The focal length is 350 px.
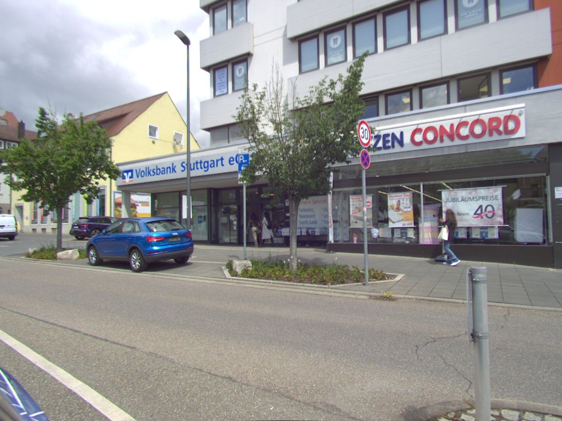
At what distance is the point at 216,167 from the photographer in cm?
1597

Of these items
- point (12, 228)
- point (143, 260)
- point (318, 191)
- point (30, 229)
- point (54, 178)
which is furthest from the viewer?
point (30, 229)

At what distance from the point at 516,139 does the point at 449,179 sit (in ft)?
6.88

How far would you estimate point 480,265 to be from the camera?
10181 mm

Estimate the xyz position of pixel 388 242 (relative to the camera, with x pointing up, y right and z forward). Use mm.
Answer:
(-1329, 4578, 14850)

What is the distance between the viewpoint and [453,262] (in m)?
9.98

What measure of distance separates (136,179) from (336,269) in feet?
44.0

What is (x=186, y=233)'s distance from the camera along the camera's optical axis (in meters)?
11.2

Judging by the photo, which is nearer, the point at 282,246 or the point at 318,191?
the point at 318,191

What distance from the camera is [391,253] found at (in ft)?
39.4

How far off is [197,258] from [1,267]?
21.4 feet

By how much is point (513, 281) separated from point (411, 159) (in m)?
5.09

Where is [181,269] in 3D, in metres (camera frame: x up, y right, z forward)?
(-1.79, -3.07, 10.92)

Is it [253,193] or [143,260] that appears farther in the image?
[253,193]

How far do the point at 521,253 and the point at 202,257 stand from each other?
10746 millimetres

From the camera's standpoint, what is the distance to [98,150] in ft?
47.3

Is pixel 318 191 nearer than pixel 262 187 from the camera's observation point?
Yes

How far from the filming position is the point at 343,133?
8.85 metres

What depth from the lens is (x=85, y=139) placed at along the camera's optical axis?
14414mm

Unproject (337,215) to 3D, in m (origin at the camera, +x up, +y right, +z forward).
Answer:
(-0.22, 2.29, 14.15)

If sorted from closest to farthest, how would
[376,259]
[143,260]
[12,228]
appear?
[143,260]
[376,259]
[12,228]

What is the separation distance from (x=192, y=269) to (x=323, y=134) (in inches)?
231

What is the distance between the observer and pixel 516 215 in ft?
37.3
